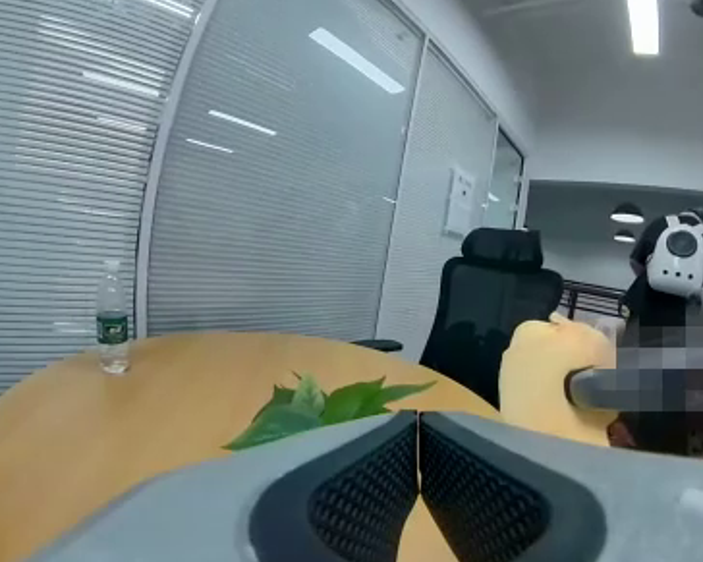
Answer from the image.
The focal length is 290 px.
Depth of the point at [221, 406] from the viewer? Roughly 52.4 centimeters
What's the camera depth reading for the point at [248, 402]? Roughly 55.4 centimeters
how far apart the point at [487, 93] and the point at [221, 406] Roughly 260.1 centimeters
